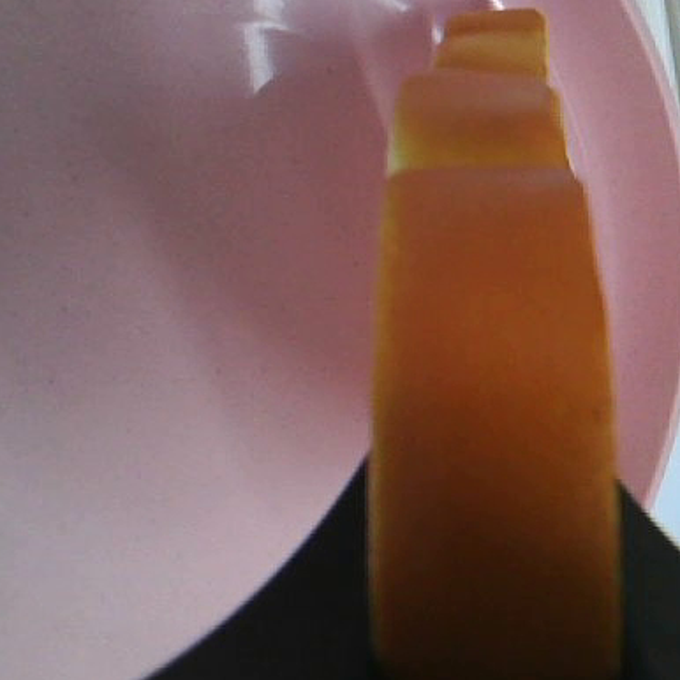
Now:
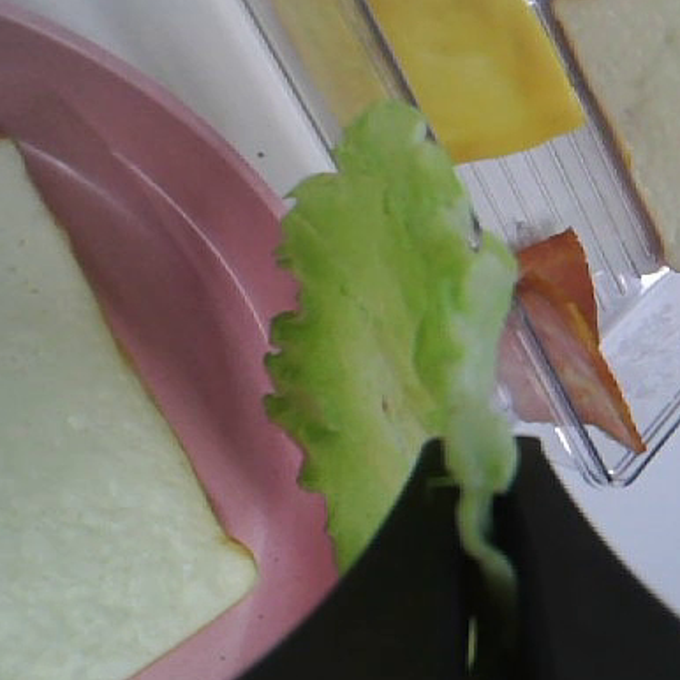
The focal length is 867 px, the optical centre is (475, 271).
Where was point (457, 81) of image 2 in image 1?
out of view
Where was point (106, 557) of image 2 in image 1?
hidden
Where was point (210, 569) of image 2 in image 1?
hidden
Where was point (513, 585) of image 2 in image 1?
on the gripper
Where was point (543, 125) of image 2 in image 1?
out of view
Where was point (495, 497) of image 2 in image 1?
on the gripper
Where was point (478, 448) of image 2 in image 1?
moved
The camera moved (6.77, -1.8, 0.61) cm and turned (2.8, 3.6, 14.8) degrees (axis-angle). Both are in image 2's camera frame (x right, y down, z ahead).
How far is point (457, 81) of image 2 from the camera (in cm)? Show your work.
Same point in image 1: out of view, so can't triangulate
Depth by eye ≈ 18.5 cm
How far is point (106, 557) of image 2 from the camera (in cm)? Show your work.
Same point in image 1: hidden, so can't triangulate
Depth by eye ≈ 17.3 cm
